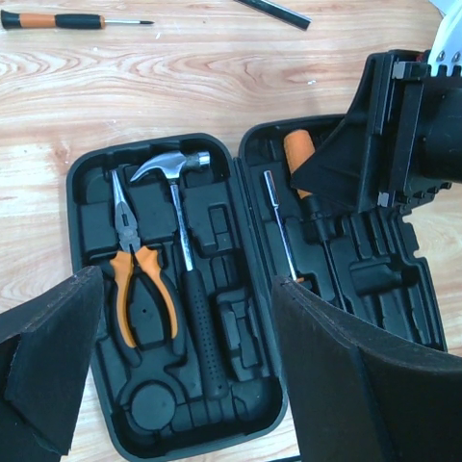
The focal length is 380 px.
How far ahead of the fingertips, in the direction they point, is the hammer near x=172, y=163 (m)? 0.178 m
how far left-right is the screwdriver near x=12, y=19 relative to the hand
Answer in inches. left 6.7 in
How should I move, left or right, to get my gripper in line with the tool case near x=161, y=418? left
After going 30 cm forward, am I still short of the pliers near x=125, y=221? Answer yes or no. no
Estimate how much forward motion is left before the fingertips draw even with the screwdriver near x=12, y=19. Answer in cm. 29.1 cm
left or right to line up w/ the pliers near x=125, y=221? left
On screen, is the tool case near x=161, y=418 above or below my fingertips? below
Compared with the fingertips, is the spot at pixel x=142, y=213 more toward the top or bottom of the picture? top
